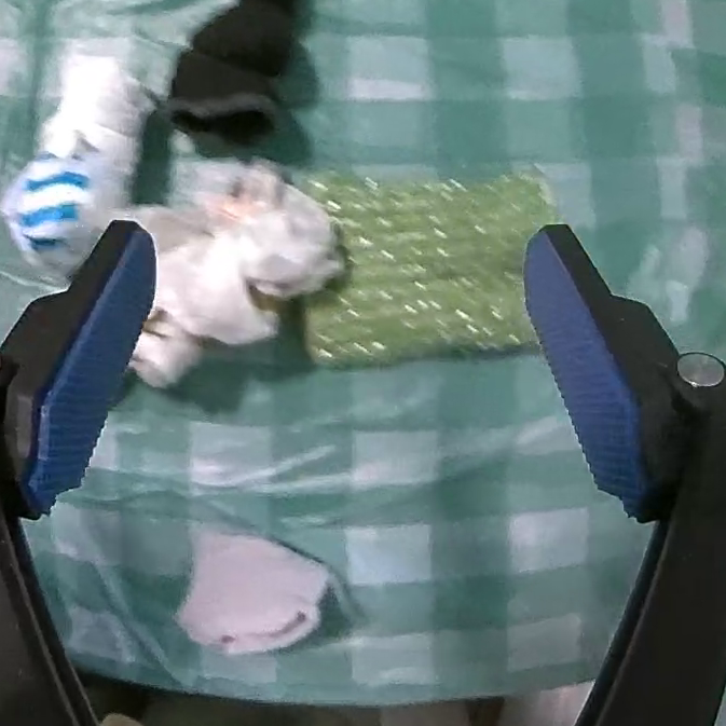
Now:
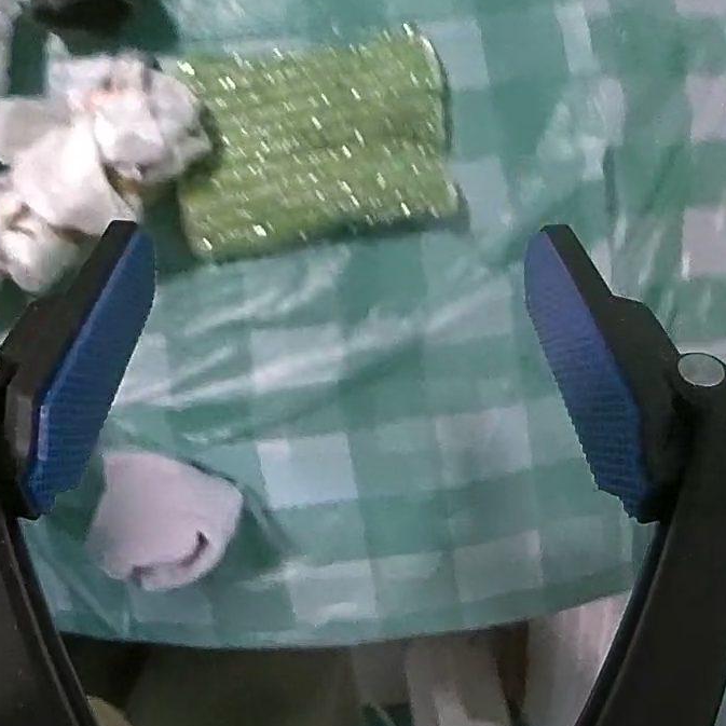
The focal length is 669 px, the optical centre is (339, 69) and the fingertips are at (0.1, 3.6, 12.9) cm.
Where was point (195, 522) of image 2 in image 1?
[295, 602]
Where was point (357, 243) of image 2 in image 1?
[464, 363]
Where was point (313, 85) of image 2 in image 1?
[440, 216]
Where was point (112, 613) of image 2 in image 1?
[179, 668]
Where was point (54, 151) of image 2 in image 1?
[194, 261]
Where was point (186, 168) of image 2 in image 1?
[319, 287]
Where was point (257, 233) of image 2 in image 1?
[375, 348]
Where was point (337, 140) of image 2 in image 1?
[459, 271]
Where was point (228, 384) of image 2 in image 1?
[328, 477]
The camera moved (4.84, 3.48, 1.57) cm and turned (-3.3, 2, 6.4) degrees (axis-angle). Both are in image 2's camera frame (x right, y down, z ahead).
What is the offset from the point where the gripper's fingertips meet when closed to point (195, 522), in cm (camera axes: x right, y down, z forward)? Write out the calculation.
Match in image 1: (295, 602)
Lens distortion: too large to triangulate
Estimated depth ≈ 19.1 cm
Right of the camera ≈ -5.0 cm
Down from the camera ≈ 15.9 cm
From the fingertips = (right, down, depth) − fingertips = (-5.0, 15.9, 19.1) − (0.1, 3.6, 12.9) = (-5.1, 12.3, 6.2) cm
Would the fingertips close on that exact spot? no
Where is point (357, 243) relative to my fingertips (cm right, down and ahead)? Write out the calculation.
Match in image 1: (464, 363)
Lens distortion: too large to triangulate
Estimated depth ≈ 25.2 cm
Right of the camera = (x − centre x) × depth / focal length = (357 − 339) × 25.2 / 669 = 0.7 cm
Down from the camera = (y − centre y) × depth / focal length = (243 − 69) × 25.2 / 669 = 6.6 cm
From the fingertips = (right, down, depth) − fingertips = (0.7, 6.6, 25.2) − (0.1, 3.6, 12.9) = (0.6, 3.0, 12.3) cm
Would the fingertips close on that exact spot? no
